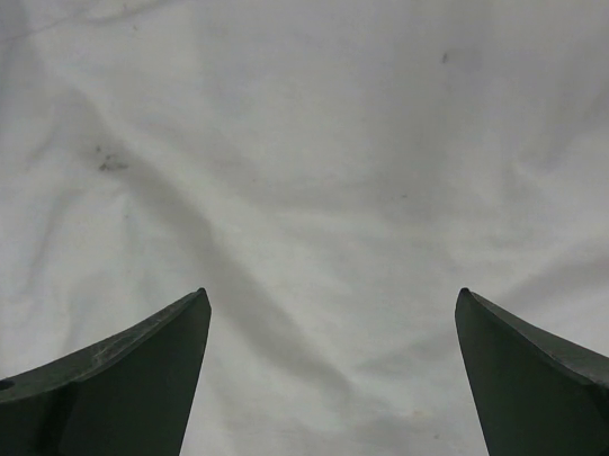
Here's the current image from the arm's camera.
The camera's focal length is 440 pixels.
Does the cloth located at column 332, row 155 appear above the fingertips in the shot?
yes

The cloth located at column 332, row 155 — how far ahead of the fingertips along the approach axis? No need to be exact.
around 12 cm

